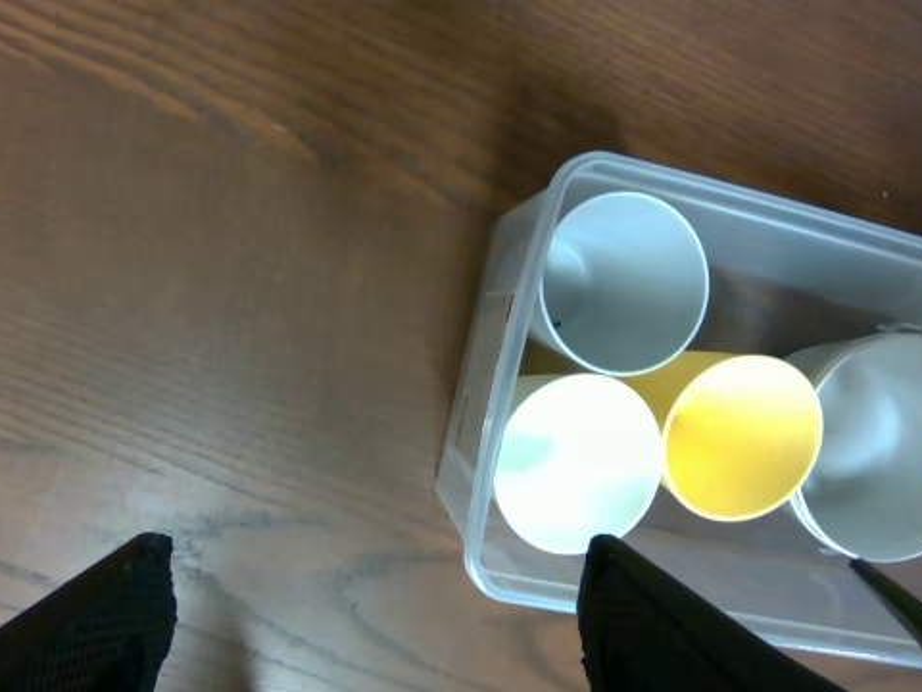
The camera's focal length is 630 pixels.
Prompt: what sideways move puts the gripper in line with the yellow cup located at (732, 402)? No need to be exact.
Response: 17 centimeters right, more or less.

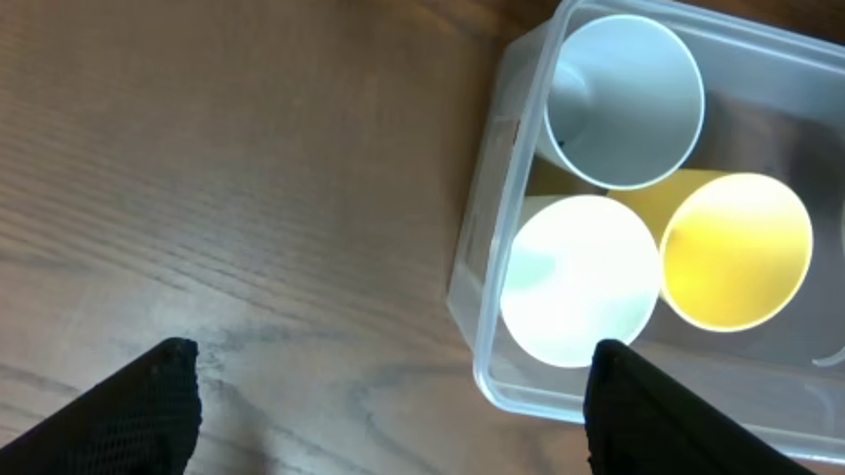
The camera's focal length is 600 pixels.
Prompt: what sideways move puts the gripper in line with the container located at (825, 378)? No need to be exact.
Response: 29 centimeters right, more or less.

